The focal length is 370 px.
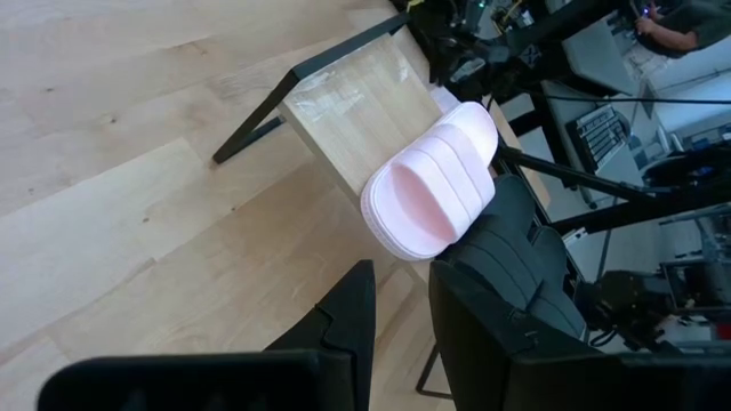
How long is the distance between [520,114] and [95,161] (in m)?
1.068

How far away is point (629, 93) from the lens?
1.279m

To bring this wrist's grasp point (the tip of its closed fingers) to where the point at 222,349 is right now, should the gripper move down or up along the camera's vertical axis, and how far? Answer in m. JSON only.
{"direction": "down", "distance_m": 0.119}

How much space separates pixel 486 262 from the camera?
33.8 cm

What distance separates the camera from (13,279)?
27.8 centimetres

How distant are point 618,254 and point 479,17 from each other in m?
3.494

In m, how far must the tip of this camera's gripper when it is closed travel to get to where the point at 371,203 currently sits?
0.202

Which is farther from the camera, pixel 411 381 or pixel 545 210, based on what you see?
pixel 545 210

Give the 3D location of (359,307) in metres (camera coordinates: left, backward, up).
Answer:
(0.002, -0.075, -0.020)

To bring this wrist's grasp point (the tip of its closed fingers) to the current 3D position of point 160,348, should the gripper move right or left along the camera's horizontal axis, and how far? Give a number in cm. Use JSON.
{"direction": "left", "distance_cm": 19.5}

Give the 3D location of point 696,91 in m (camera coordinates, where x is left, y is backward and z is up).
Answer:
(-3.330, -3.706, 1.187)

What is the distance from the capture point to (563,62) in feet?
3.162

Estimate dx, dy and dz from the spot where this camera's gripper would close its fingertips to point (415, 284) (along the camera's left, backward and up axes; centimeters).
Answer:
(-6.0, -44.4, -9.5)

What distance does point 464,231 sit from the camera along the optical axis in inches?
13.33

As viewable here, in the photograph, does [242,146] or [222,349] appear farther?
[242,146]

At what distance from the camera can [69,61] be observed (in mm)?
341

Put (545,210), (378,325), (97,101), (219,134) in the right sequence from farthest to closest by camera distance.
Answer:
(545,210) → (378,325) → (219,134) → (97,101)

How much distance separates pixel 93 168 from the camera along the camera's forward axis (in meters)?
0.330

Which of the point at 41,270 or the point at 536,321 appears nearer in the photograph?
the point at 536,321

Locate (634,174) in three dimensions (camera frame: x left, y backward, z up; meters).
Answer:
(-0.901, -1.237, 0.117)

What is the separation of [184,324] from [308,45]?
0.421 meters

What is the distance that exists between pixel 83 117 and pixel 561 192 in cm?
103.3

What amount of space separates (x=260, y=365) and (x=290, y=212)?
42.4 centimetres

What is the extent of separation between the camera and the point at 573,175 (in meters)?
0.727

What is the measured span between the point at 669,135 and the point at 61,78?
14.029ft

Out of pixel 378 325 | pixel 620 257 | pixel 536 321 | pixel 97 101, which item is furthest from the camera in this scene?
pixel 620 257

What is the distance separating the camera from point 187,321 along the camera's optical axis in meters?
0.345
